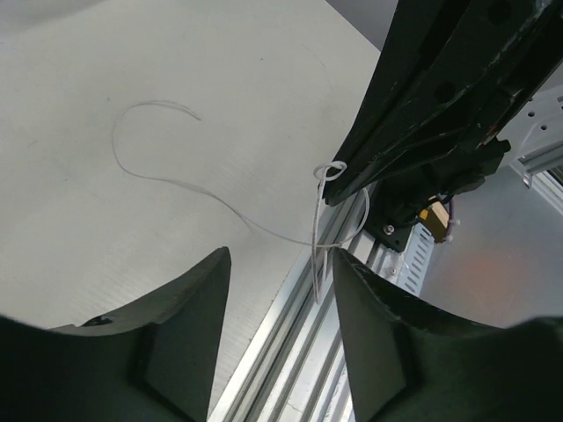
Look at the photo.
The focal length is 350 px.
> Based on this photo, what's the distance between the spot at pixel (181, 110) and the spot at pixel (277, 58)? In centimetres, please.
As the crow flies, the spot at pixel (181, 110) to the spot at pixel (277, 58) is 17.7 cm.
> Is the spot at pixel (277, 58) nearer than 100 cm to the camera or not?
yep
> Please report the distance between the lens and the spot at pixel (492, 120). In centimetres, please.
The spot at pixel (492, 120) has a depth from the camera of 16.6 cm.
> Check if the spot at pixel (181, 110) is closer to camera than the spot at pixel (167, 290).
nope
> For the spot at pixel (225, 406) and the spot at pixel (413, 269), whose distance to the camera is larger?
Given the spot at pixel (225, 406) and the spot at pixel (413, 269), the farther one from the lens is the spot at pixel (413, 269).
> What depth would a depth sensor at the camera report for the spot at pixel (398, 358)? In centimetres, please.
The image puts the spot at pixel (398, 358) at a depth of 6.2 cm.
